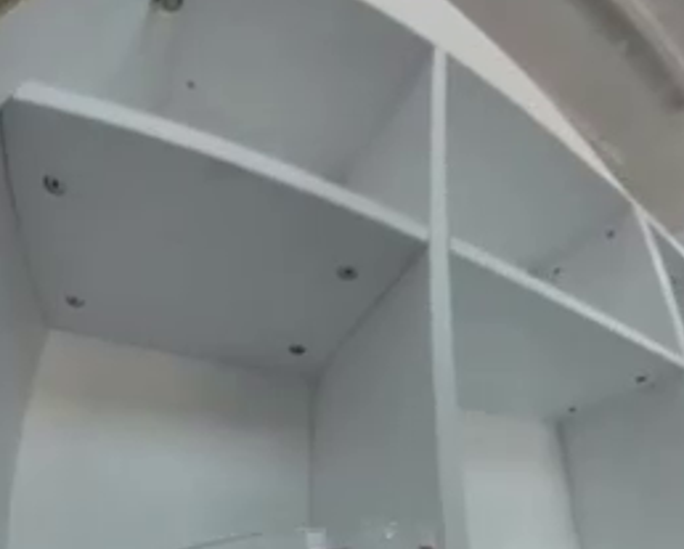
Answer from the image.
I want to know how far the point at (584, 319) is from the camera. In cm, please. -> Roughly 32.4 centimeters
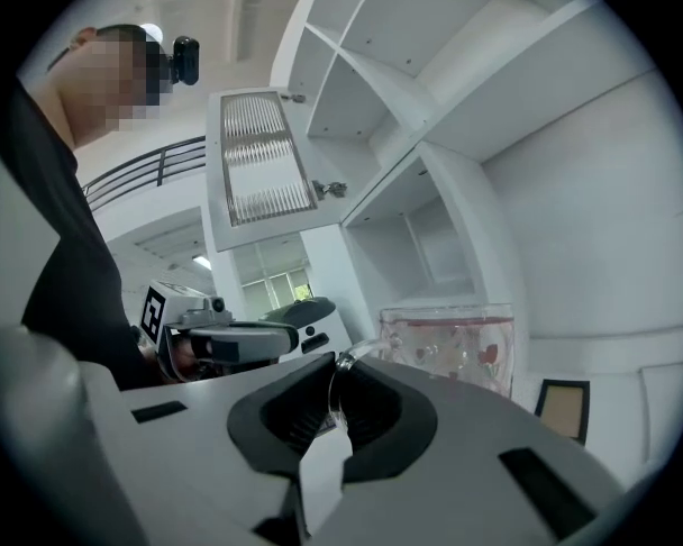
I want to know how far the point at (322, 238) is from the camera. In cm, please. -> Roughly 125.3 centimeters
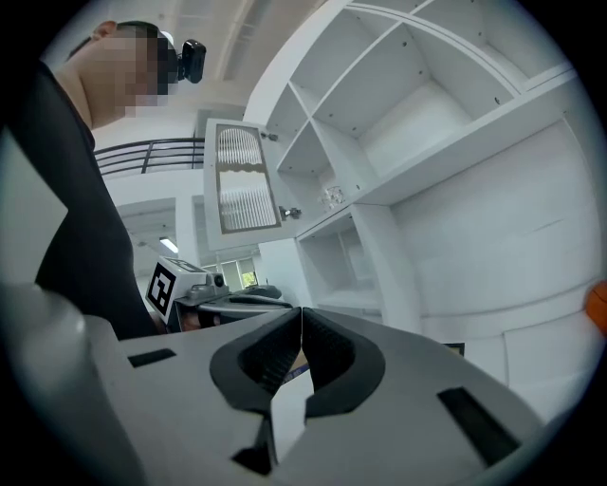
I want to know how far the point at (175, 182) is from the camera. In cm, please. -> Roughly 142.5 centimeters
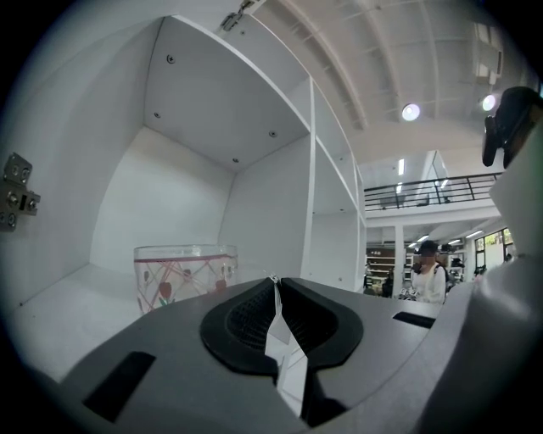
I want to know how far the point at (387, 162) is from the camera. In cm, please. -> Roughly 340.9 centimeters
